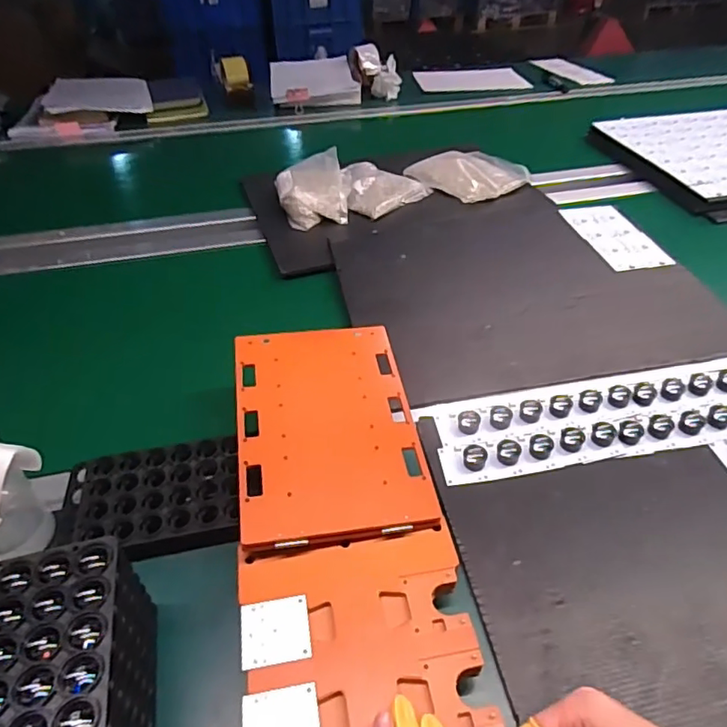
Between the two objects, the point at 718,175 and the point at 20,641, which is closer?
the point at 20,641

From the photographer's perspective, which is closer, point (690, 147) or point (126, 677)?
point (126, 677)

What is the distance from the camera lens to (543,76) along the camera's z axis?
4.701 ft

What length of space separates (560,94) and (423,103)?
0.34 meters

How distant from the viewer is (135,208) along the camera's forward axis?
1.29m

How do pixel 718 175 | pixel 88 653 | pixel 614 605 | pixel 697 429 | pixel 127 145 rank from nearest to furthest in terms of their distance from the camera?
pixel 88 653 → pixel 614 605 → pixel 697 429 → pixel 718 175 → pixel 127 145

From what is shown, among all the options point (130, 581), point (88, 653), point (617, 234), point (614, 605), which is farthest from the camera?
point (617, 234)

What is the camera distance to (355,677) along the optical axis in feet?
1.20

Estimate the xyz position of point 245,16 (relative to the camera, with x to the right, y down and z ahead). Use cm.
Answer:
(-45.4, -133.7, 208.7)

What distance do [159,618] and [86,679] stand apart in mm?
122

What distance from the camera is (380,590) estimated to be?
1.335ft

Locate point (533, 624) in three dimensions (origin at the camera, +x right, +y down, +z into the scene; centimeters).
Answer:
(13.0, 20.1, 41.6)

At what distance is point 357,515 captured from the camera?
1.428 ft

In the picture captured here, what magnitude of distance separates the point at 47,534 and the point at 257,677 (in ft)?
0.77

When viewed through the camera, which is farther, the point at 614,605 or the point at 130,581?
the point at 614,605

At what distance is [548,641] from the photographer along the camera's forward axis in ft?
1.34

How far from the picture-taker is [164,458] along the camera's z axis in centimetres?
50.8

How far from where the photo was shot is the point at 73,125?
1.17m

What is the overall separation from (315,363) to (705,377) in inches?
16.53

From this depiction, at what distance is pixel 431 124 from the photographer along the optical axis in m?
1.39

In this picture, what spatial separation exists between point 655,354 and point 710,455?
160 millimetres

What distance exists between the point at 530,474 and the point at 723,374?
26.5cm

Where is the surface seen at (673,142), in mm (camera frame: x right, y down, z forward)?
(591, -422, 1034)
